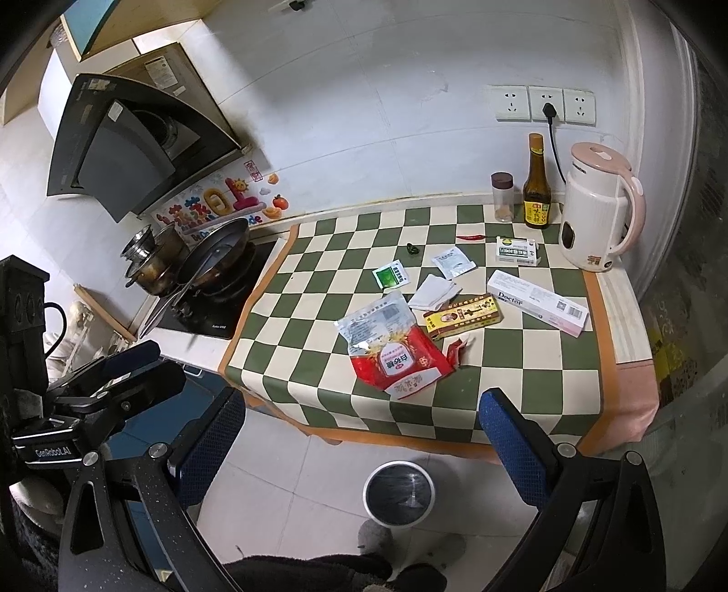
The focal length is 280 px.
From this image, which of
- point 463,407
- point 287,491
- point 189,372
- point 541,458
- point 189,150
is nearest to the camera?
point 541,458

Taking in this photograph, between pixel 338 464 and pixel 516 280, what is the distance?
110.4 centimetres

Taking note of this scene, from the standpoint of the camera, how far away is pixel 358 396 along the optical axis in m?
0.485

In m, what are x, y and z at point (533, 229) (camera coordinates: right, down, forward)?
(0.415, -0.198, 0.576)

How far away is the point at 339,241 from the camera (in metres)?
0.793

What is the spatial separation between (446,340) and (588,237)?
0.358 m

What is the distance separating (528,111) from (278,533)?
181.0 centimetres

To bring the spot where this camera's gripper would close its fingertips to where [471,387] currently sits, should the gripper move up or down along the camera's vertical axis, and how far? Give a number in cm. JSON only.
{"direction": "down", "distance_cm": 8.9}

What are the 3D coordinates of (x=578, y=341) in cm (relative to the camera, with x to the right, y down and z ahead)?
(38.0, 5.5, 38.6)

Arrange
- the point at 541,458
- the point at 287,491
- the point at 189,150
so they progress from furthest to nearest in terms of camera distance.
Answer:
the point at 287,491
the point at 189,150
the point at 541,458

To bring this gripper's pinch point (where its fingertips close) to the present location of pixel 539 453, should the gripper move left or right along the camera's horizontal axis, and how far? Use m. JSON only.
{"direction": "right", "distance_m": 0.054}

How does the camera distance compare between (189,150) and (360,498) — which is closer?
(189,150)

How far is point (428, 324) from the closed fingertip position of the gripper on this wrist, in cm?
39.5

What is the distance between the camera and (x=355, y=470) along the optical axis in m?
1.115

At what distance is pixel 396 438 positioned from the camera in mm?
569

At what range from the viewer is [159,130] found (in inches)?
19.92

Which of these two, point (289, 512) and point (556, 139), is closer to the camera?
point (556, 139)

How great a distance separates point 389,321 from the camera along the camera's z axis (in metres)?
0.545

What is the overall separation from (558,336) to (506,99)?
0.511 m

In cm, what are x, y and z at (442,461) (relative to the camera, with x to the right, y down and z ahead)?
(32.4, 63.1, 101.3)

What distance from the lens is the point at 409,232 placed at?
712 millimetres

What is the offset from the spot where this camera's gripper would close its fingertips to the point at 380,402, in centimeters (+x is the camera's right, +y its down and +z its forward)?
(2.7, 12.4, 33.9)

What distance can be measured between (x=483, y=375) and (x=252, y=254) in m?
0.744

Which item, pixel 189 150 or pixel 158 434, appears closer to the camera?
pixel 189 150

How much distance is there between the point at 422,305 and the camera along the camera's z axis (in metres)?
0.552

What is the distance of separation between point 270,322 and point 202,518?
4.834 feet

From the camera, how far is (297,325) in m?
0.642
